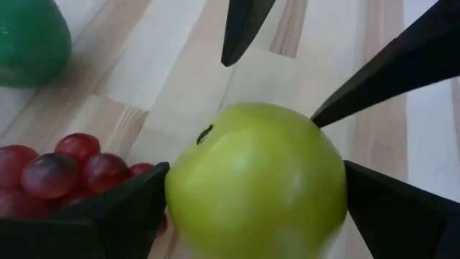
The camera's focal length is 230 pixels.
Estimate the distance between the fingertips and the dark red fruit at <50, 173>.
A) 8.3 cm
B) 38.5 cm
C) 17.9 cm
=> A)
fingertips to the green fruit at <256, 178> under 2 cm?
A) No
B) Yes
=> A)
